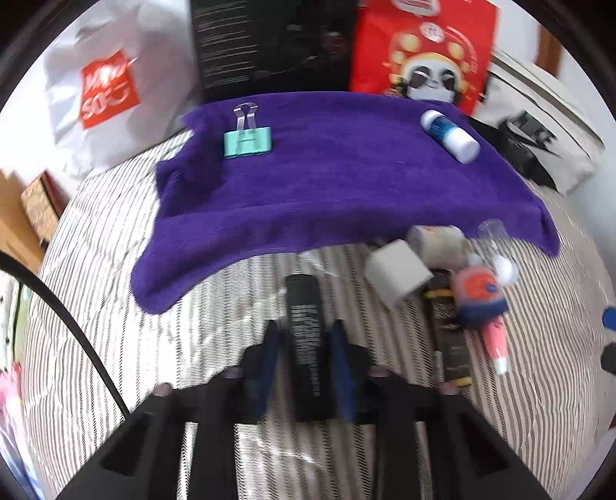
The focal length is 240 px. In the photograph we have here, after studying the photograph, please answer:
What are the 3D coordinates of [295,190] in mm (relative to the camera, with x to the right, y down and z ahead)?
(-7, -59, 178)

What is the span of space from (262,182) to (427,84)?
0.294 meters

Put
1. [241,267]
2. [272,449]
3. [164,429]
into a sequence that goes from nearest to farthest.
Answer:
1. [164,429]
2. [272,449]
3. [241,267]

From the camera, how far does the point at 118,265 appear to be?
0.151m

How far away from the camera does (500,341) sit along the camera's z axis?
0.107 m

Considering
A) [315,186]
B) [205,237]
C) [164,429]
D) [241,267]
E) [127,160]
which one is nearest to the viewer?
[164,429]

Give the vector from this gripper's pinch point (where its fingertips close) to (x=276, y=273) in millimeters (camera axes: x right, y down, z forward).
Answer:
(-17, -31, 16)

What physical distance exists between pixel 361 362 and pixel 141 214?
0.215 m

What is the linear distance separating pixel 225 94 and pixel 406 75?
0.251 m

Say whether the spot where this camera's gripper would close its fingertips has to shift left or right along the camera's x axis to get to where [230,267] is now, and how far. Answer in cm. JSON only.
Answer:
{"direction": "left", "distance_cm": 4.8}

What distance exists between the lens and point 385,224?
0.444ft

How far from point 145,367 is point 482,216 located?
0.839 feet

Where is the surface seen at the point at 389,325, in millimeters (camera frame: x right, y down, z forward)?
(50, 34, 129)

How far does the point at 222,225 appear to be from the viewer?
0.122m

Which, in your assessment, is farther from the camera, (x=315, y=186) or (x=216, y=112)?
(x=216, y=112)

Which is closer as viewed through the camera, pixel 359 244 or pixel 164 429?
pixel 164 429

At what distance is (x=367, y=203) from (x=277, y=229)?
5.3 cm

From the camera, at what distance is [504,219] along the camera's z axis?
0.141m

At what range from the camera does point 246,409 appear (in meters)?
0.068

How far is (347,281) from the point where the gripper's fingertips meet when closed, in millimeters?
39

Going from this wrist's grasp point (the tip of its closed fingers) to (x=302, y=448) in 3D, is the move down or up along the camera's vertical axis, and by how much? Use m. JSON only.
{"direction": "down", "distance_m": 0.058}

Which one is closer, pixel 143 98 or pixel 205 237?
pixel 205 237

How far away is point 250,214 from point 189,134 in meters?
0.232

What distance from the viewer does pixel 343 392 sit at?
0.075m

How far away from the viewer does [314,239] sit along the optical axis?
144 mm

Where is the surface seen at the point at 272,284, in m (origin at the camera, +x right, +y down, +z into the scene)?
(-0.019, 0.010, 0.143)

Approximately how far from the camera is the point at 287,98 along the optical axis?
22.8cm
